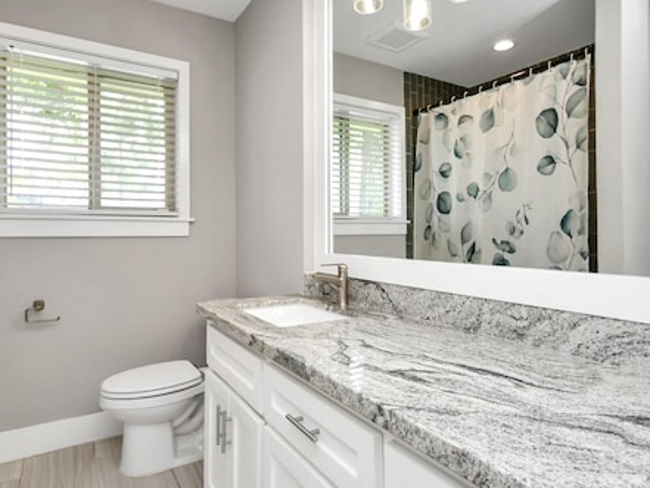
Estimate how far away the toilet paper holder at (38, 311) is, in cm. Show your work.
Edges: (23, 318), (61, 317)
Real size ≈ 19.1 cm
Size in the image = sqrt((61 - 23)^2 + (318 - 317)^2) = 38 px
Focal length ≈ 410 px
Depth = focal length * real size / size in the image = 410 * 19.1 / 38 = 206.1 cm
